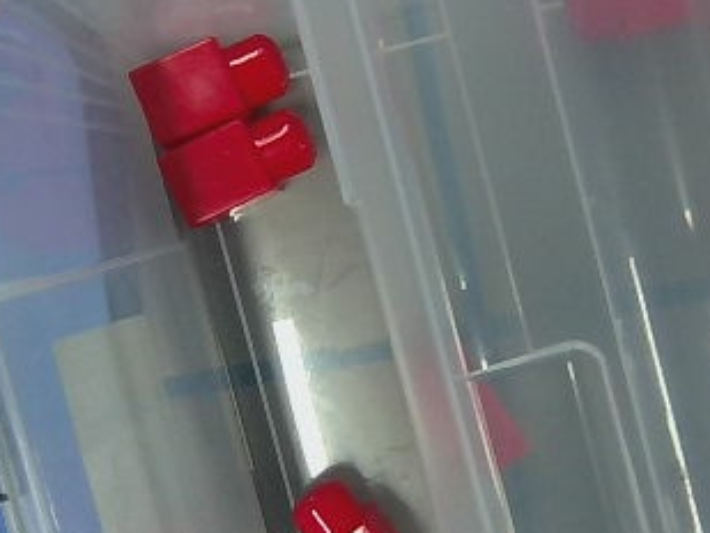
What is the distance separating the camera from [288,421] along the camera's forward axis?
0.455 meters

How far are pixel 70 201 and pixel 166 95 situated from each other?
85 millimetres

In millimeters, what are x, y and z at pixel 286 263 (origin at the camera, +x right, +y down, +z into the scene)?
(-29, -1, 451)

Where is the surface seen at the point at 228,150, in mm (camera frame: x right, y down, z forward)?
(-49, -45, 417)

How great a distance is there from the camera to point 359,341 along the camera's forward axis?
451 millimetres

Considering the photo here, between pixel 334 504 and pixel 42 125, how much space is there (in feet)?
0.638

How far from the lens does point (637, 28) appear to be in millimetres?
359

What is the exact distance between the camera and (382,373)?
452mm

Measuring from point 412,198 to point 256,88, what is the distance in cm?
20.5

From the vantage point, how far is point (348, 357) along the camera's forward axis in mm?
452

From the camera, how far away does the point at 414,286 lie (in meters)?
0.233

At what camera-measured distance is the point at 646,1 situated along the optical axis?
355 millimetres

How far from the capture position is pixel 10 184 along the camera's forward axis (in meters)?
0.312

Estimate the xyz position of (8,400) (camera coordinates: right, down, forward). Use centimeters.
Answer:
(-9.4, 3.7, 29.0)

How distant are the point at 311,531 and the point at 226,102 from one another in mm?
177

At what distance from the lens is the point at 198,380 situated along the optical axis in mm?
421
